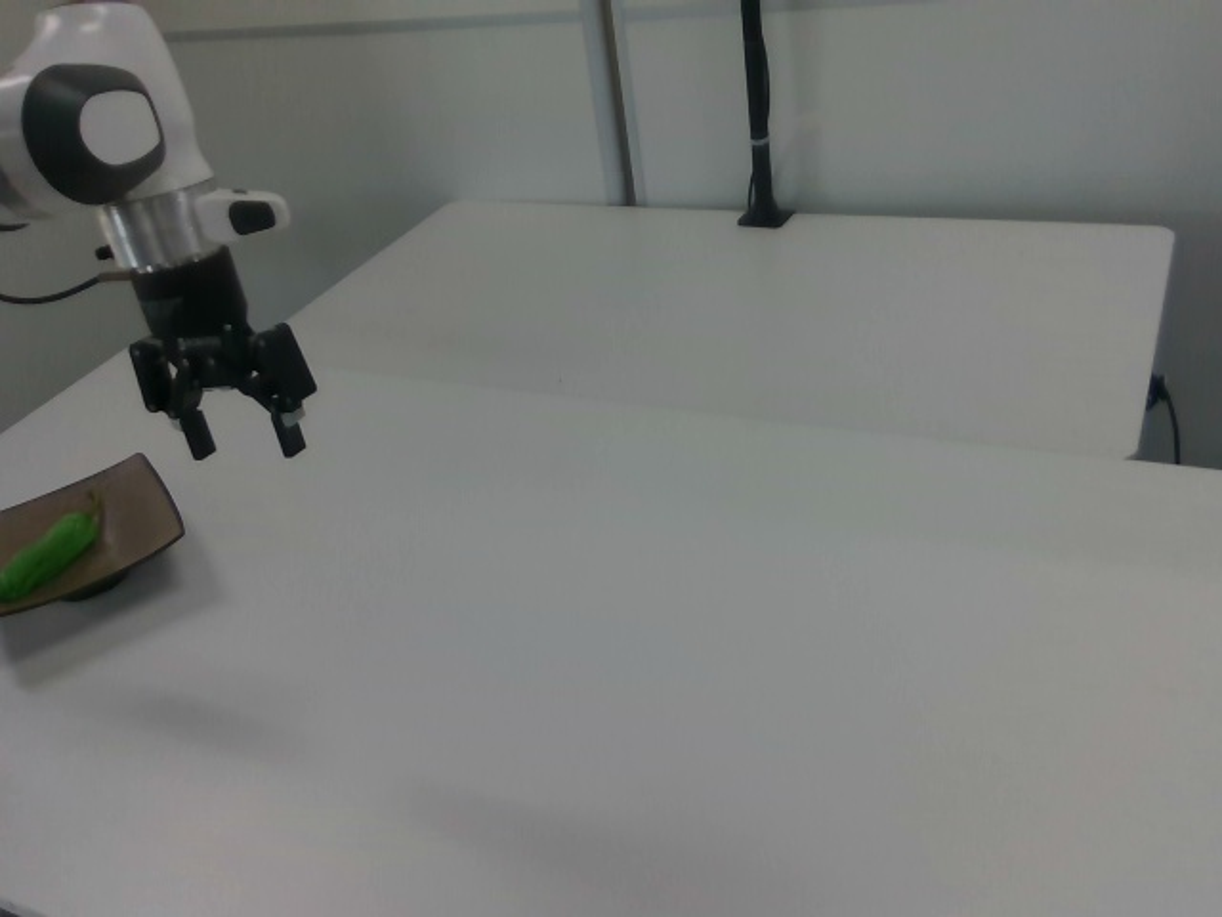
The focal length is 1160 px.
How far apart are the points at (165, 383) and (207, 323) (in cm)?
11.5
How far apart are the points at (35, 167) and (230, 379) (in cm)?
22.1
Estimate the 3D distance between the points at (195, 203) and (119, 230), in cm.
5.7
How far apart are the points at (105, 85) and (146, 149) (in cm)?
4.6
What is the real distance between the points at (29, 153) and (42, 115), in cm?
2.5
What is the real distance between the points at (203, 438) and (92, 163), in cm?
28.2
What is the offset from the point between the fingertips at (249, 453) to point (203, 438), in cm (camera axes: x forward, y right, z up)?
1.3, -4.2, 1.3
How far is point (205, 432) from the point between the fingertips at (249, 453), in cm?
4.7
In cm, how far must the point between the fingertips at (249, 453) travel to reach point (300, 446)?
5.5
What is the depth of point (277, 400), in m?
0.90
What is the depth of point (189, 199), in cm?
83.5
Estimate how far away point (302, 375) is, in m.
0.90
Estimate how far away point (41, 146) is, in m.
0.71
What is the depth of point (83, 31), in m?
0.77
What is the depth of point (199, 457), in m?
0.95
